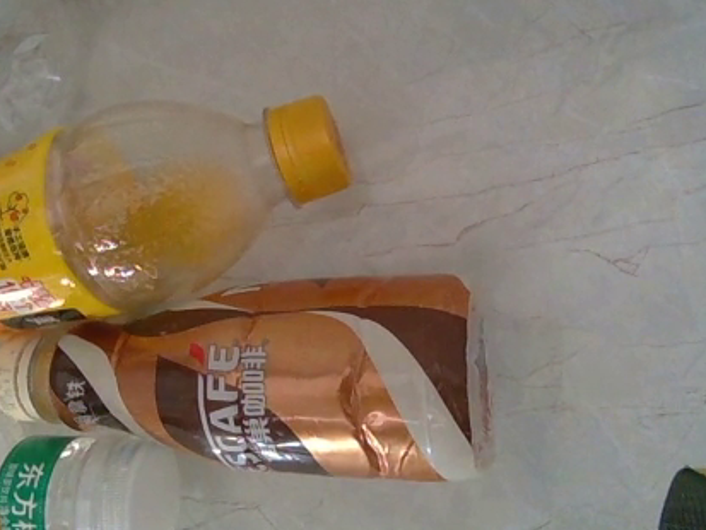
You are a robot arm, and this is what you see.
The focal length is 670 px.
Query: What's the additional depth of pixel x=458, y=91 compared with the brown bottle at x=294, y=397? Give it in inches. No need to be exact.
Result: approx. 2 inches
Query: Guess how far pixel x=484, y=301 is from the lens. Give it in inches. No need to be exact.
Result: approx. 9 inches
Query: What distance separates pixel x=233, y=300 from the camera? Give it in inches. No need to be exact.
Result: approx. 8 inches
